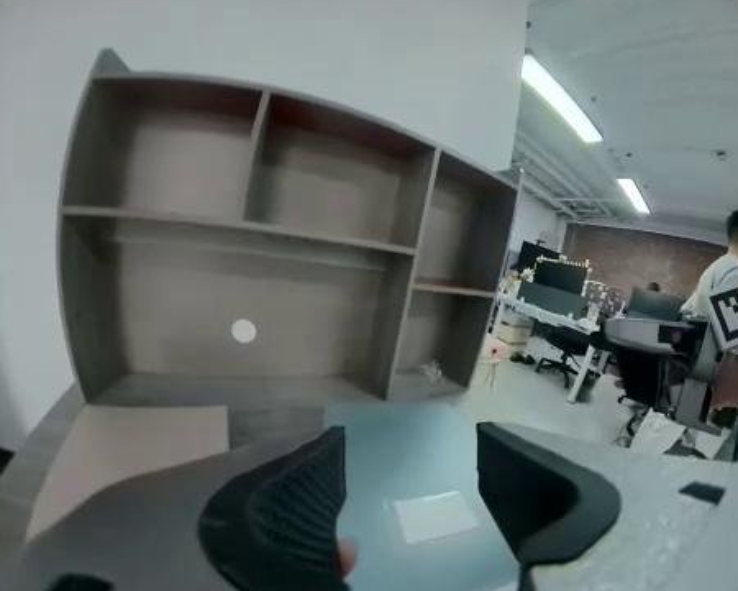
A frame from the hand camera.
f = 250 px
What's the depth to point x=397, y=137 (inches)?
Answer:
roughly 16.7 in
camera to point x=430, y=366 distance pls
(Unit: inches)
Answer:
roughly 26.1 in
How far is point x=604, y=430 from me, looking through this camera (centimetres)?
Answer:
roughly 139.3 cm
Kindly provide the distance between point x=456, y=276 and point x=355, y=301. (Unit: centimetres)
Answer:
roughly 30.3 cm
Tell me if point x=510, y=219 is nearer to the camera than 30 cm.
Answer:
no
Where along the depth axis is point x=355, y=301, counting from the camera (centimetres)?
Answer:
roughly 59.4 cm
